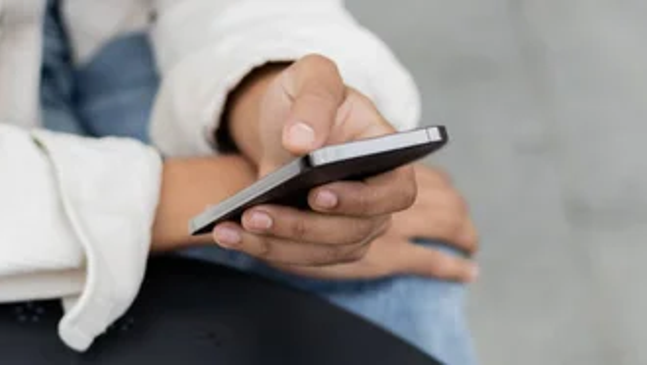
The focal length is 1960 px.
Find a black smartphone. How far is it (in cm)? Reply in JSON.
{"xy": [326, 171], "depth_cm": 98.3}
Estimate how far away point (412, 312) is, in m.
1.21
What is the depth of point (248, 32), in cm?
123.3
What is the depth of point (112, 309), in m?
1.12
